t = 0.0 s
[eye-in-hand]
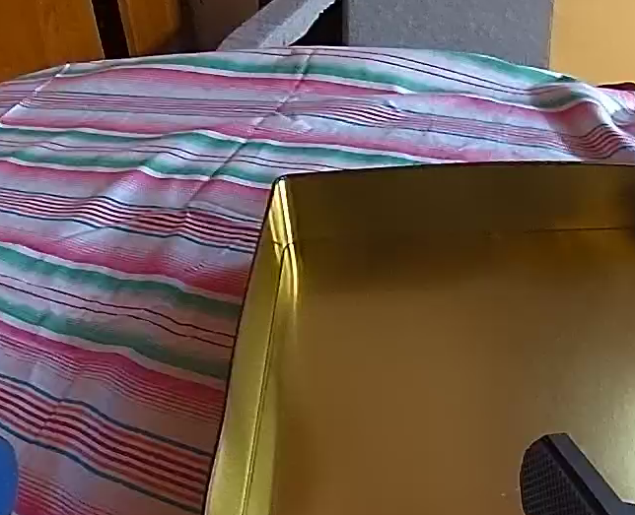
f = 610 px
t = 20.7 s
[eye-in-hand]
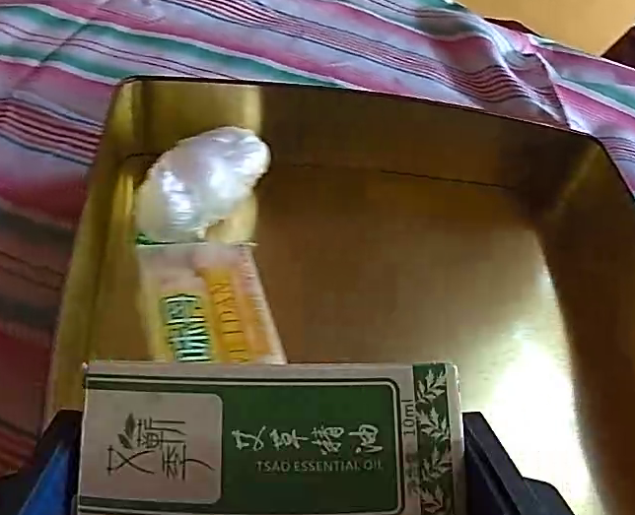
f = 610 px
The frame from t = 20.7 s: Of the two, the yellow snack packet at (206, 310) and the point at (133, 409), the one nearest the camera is the point at (133, 409).
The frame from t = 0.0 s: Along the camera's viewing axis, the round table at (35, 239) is 42.7 cm out.
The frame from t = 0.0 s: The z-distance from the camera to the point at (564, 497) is 9.3 cm.
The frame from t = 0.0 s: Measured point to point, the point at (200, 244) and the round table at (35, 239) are 13.6 cm apart.
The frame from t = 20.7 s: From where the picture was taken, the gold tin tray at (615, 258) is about 31.3 cm away.
